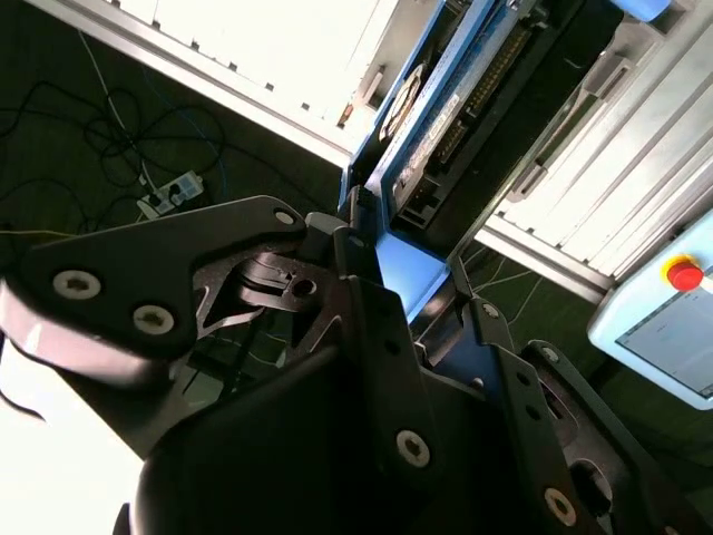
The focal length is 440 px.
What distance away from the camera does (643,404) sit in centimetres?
173.1

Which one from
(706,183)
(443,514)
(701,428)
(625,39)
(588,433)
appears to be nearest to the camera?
(443,514)

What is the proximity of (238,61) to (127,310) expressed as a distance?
1.383 ft

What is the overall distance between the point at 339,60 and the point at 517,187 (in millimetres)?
213

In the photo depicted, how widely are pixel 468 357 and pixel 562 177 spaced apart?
0.412m

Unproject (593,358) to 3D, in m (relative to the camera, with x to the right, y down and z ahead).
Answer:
(0.896, 0.349, 1.646)

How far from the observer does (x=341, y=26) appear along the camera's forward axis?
40.4 centimetres

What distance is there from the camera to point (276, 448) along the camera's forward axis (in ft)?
0.211

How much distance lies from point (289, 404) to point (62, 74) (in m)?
1.549

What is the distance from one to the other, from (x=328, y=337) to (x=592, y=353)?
5.936ft

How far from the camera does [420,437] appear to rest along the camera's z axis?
7.0 centimetres

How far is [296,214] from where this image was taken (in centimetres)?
11.6

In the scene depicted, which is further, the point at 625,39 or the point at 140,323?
the point at 625,39

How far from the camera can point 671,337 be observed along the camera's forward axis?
0.511 meters

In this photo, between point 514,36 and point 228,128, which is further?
point 228,128

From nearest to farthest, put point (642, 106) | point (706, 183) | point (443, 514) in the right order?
point (443, 514)
point (642, 106)
point (706, 183)

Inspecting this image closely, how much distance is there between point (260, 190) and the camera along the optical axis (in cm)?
138.2

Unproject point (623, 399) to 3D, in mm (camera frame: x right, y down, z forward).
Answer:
(1057, 528, 1720)

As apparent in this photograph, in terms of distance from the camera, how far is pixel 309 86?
433 millimetres

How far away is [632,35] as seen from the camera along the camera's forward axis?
0.371 metres

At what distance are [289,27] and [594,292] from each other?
0.448m

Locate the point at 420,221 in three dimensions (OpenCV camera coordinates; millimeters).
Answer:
(20, -14, 135)

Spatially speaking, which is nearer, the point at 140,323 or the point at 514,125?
the point at 140,323
